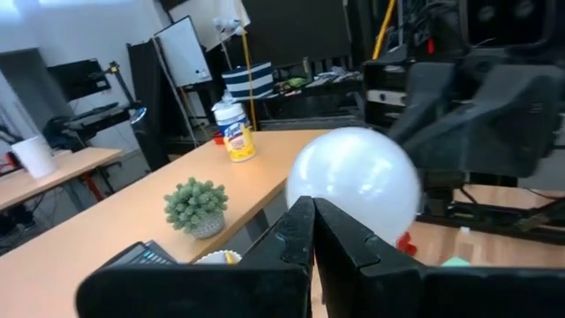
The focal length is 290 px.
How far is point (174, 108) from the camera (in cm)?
418.0
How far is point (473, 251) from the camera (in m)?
0.555
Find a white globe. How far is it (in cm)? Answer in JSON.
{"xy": [354, 170], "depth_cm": 11.0}
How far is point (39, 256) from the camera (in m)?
0.857
